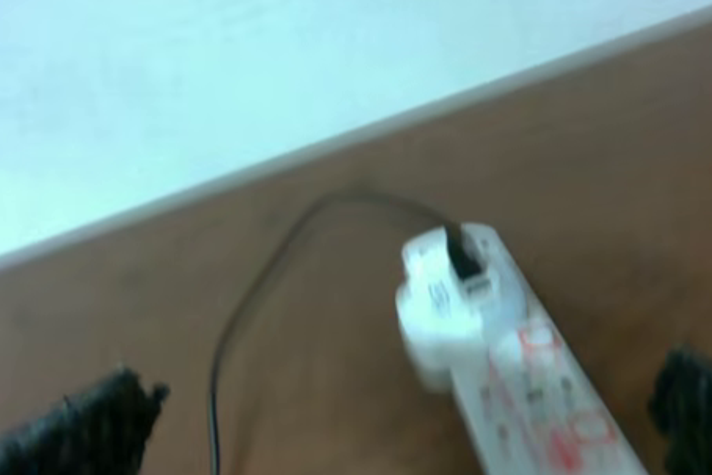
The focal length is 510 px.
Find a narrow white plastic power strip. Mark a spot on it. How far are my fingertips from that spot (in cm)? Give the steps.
Where the fingertips would meet: pixel (382, 408), depth ~ 9.5 cm
Narrow white plastic power strip: pixel (488, 350), depth ~ 27.8 cm
Ahead = object depth - fingertip depth = 27.8 - 9.5 = 18.3 cm
Right of the fingertips ~ 5.7 cm
Down from the fingertips ~ 3.6 cm
Total distance = sqrt(ahead**2 + right**2 + down**2) = sqrt(18.3**2 + 5.7**2 + 3.6**2) = 19.5 cm
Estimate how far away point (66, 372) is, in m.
0.395
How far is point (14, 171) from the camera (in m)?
0.479
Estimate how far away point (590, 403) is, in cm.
25.2
